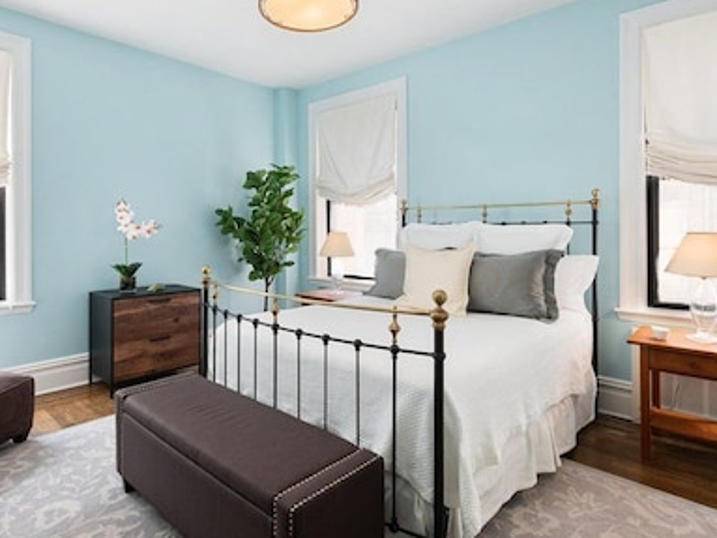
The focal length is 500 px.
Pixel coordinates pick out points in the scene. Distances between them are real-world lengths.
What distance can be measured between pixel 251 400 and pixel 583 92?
2998mm

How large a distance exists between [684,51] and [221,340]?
3273 millimetres

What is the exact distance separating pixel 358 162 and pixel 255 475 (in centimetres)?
369

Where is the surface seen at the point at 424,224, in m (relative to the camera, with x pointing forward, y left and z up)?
(4.29, -0.54, 0.40)

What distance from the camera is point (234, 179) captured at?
16.4 feet

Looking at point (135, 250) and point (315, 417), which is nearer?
point (315, 417)

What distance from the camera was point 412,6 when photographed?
136 inches

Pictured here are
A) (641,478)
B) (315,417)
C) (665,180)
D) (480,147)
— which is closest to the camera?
(315,417)

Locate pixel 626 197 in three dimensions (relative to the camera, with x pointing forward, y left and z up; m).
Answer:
(3.36, -1.73, 0.48)

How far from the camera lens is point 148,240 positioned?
14.1 feet

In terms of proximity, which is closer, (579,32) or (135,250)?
(579,32)

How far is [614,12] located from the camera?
10.9ft

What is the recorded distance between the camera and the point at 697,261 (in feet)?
9.06

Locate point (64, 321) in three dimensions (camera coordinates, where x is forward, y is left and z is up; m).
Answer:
(3.78, 2.32, -0.40)

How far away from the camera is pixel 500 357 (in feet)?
7.44

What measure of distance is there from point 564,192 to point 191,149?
326 centimetres

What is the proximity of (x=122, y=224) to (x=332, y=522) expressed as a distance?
10.2 feet

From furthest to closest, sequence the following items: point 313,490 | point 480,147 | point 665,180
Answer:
1. point 480,147
2. point 665,180
3. point 313,490

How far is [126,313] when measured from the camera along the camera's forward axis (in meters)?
3.66

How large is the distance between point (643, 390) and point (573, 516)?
93cm

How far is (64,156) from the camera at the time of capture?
3.68 metres

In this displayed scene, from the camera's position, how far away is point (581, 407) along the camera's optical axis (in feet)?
10.4

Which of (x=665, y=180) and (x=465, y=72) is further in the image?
(x=465, y=72)
